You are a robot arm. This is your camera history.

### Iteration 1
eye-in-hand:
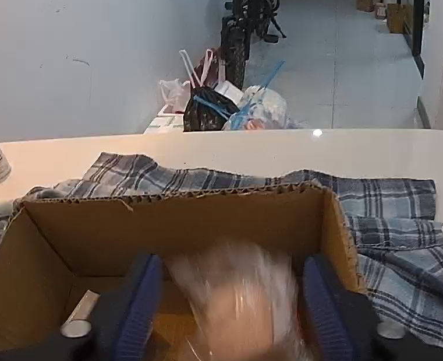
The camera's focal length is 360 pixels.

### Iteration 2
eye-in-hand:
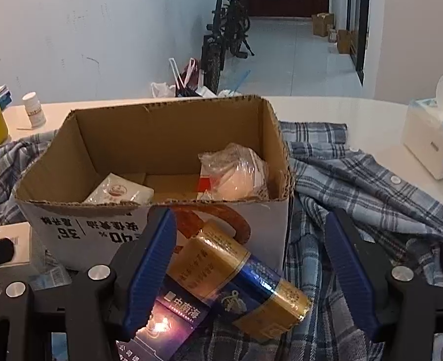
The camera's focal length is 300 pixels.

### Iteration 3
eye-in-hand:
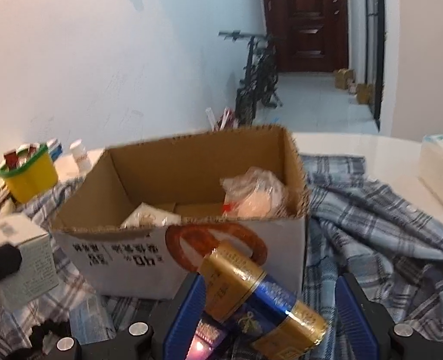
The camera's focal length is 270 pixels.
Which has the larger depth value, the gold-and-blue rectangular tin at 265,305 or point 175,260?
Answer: Point 175,260 is further.
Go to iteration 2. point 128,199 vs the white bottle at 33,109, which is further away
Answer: The white bottle at 33,109, it's more distant.
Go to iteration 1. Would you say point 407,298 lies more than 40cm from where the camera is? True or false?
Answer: False
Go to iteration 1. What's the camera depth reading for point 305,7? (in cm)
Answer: Close to 295.5cm.
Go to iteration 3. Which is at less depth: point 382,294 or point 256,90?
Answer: Point 382,294.
